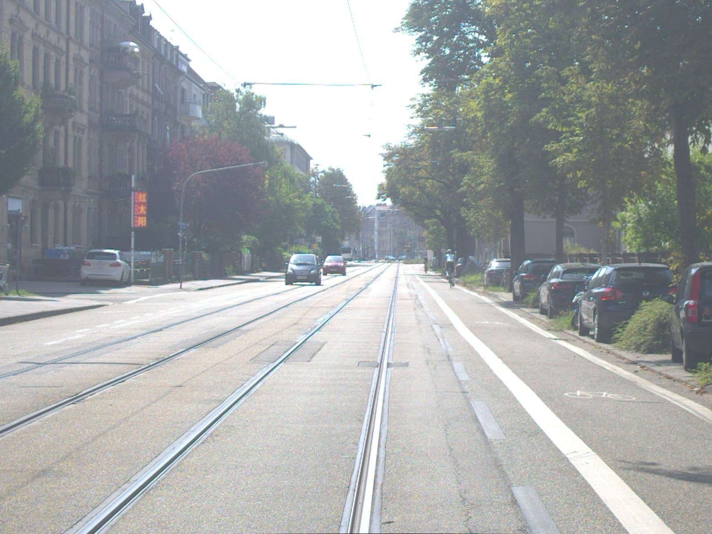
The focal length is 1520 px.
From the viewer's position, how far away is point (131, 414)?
1426cm

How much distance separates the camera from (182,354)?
2239cm

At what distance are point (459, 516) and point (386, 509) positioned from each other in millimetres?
482

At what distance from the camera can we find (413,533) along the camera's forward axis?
8.61 meters

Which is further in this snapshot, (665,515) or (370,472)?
(370,472)

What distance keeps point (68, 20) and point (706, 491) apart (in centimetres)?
6906

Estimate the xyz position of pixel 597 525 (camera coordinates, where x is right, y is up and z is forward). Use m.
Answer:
(1.40, -1.49, 8.84)

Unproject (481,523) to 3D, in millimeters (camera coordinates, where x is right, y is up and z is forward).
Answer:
(734, -1493, 8949)

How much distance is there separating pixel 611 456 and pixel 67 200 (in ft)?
218

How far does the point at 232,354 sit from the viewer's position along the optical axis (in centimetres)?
2226

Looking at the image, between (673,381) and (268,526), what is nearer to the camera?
(268,526)

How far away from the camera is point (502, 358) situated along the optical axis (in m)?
22.8

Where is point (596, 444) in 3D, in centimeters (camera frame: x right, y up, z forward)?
(202, -148, 1274)

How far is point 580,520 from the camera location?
8.87 m

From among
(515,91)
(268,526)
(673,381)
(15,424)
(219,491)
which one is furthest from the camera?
(515,91)

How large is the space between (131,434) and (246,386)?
481 cm

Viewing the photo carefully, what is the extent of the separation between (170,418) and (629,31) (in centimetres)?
1760

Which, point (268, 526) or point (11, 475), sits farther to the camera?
point (11, 475)

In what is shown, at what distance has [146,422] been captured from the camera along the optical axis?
44.8 feet

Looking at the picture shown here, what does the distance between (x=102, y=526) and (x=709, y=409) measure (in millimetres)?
8992

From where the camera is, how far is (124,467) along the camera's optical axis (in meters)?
10.8

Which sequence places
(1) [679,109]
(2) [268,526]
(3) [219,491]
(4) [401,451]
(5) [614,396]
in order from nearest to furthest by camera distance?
(2) [268,526], (3) [219,491], (4) [401,451], (5) [614,396], (1) [679,109]

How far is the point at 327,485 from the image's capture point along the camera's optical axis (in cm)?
1019
